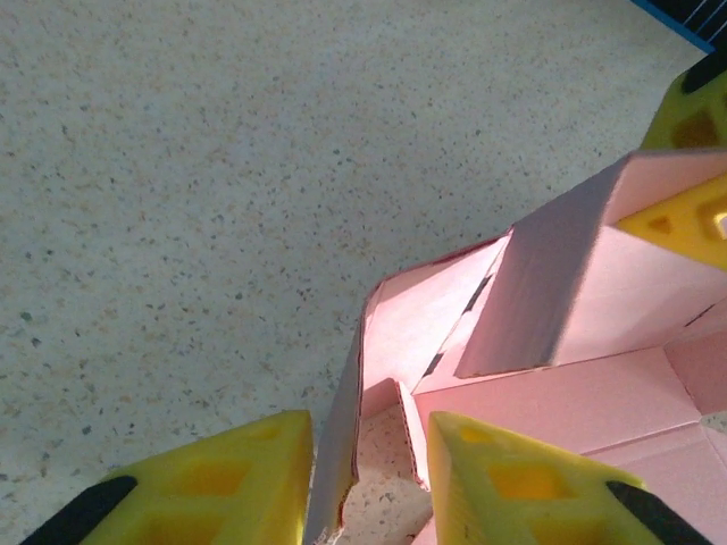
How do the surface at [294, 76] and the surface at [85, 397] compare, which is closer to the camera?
the surface at [85, 397]
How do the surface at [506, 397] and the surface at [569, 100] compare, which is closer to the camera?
the surface at [506, 397]
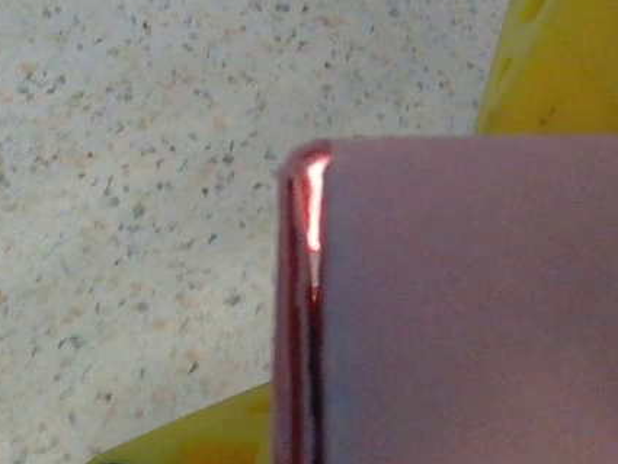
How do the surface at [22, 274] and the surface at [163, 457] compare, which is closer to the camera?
the surface at [163, 457]
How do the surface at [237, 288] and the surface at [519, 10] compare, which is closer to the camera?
the surface at [519, 10]
